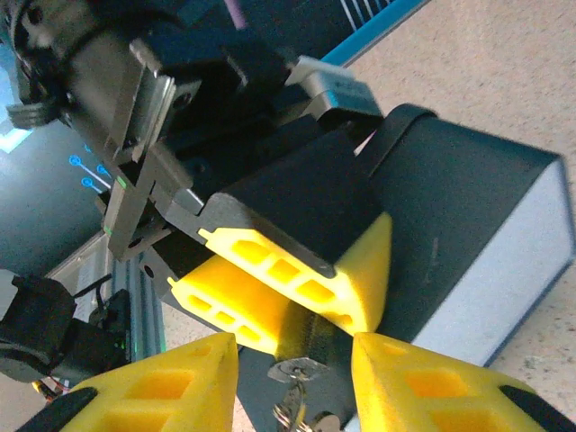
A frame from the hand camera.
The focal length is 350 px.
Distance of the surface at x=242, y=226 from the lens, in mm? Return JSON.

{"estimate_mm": 89}

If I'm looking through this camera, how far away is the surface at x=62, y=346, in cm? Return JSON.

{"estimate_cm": 36.6}

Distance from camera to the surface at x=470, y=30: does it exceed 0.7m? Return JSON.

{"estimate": false}

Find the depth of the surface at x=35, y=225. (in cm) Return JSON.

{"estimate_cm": 63.1}

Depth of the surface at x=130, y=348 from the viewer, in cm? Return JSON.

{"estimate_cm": 42.1}

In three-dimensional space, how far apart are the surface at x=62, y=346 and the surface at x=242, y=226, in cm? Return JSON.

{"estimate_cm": 38.1}

